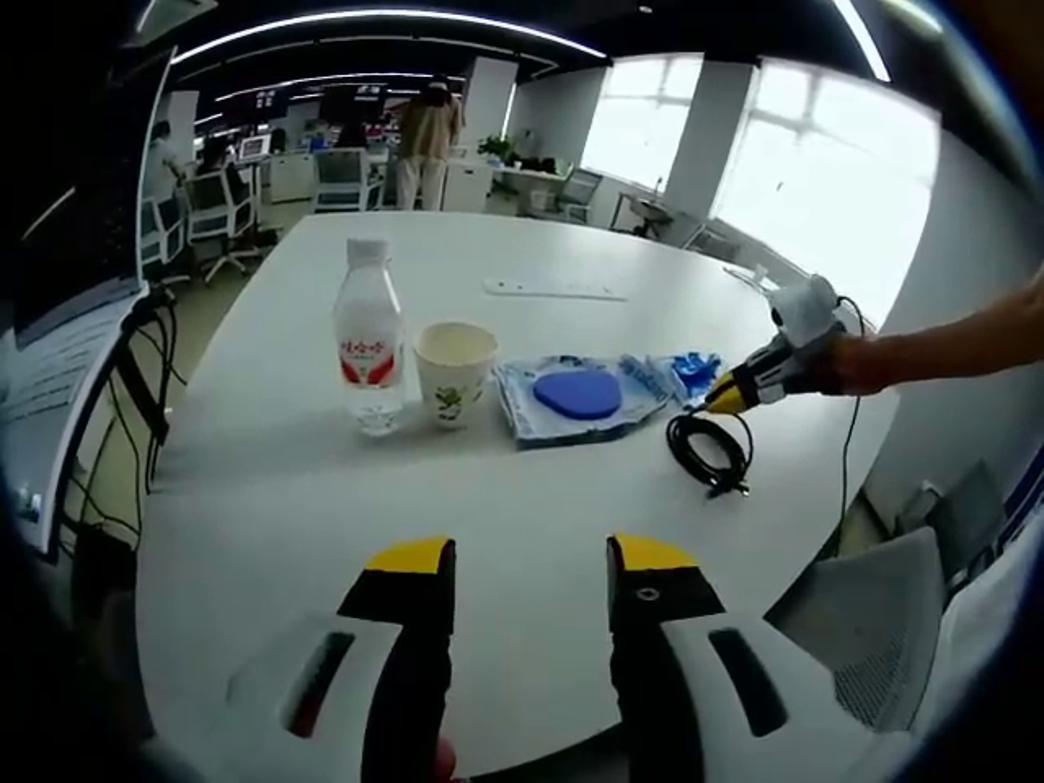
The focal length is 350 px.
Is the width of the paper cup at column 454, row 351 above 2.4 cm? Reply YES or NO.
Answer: YES
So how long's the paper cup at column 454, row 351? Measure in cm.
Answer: approximately 9.5 cm
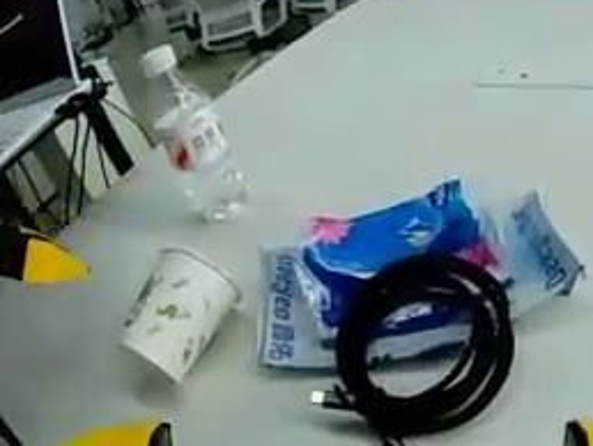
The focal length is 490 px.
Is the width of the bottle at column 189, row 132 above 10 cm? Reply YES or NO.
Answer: NO
